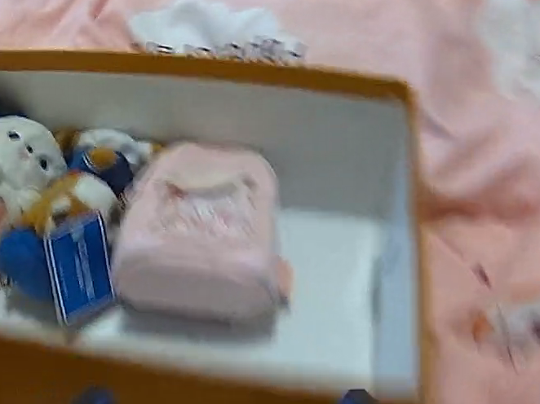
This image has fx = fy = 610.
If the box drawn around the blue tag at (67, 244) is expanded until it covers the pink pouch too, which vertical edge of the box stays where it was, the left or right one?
left
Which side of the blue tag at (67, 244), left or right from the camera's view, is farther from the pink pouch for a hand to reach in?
left
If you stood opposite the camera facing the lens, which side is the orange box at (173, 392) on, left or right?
right
